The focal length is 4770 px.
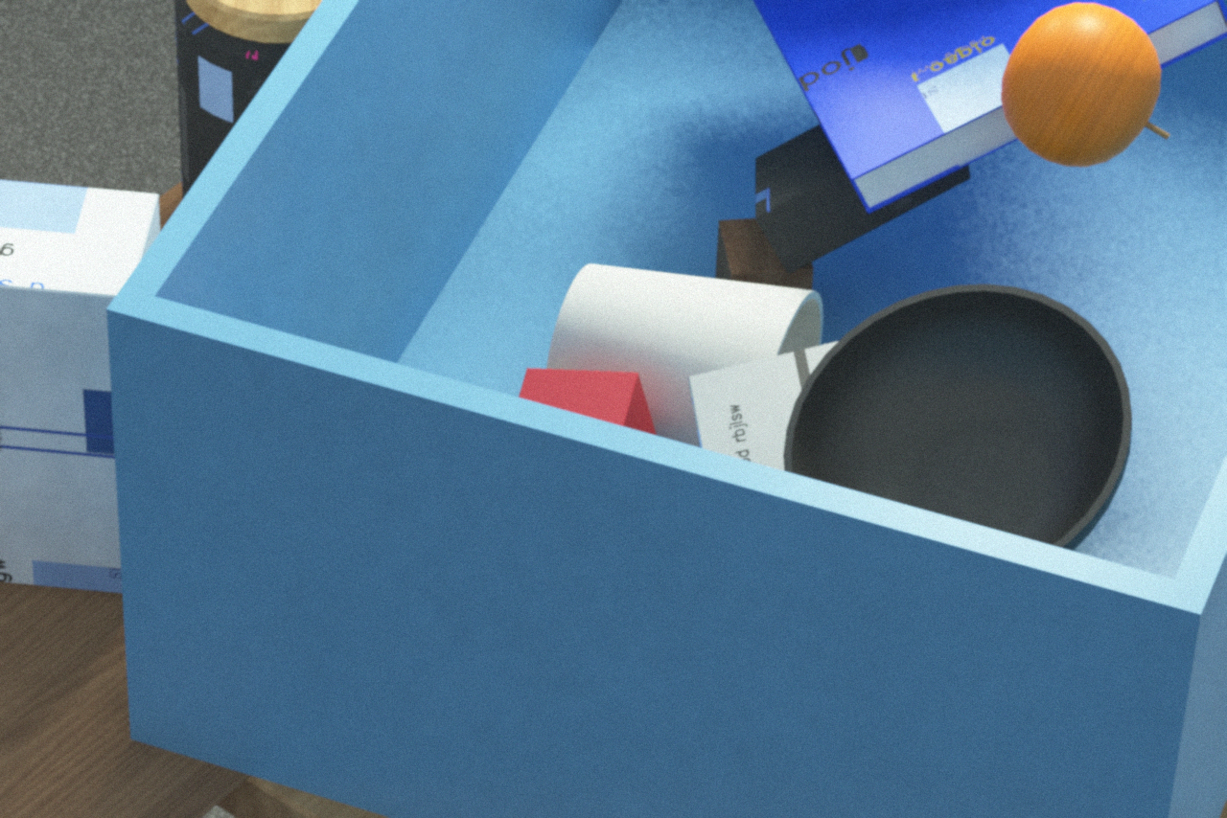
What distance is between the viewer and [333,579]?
1730 millimetres

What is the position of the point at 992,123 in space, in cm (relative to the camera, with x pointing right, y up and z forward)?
(15.0, 11.3, 189.2)

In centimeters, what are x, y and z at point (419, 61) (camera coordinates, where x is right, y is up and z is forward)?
(-7.8, 13.9, 191.0)

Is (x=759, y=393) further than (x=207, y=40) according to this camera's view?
No

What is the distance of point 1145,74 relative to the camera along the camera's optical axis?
6.009 ft

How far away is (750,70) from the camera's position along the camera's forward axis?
2141 millimetres

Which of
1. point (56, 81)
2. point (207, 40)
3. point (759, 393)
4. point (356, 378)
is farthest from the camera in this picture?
point (56, 81)

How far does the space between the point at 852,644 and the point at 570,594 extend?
105 millimetres

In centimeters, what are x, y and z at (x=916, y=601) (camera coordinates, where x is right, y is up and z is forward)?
(10.4, -6.6, 163.0)

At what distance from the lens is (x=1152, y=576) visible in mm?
1599

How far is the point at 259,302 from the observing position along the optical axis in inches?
70.85

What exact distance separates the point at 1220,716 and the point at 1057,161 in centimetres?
24.5

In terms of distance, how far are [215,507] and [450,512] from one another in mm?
97

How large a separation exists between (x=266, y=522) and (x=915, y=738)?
24.8 cm

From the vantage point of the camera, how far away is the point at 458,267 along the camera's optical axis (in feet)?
6.679

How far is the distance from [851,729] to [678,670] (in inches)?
2.58

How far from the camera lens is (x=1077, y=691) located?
1.629 meters

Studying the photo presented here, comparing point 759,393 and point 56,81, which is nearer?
point 759,393

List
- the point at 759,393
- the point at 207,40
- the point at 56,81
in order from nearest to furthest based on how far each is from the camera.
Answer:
1. the point at 759,393
2. the point at 207,40
3. the point at 56,81

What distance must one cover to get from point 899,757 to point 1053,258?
42.4cm

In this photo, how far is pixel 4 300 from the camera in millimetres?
1789

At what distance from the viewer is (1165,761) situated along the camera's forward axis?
1636 millimetres

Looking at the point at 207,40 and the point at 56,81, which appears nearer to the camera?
the point at 207,40
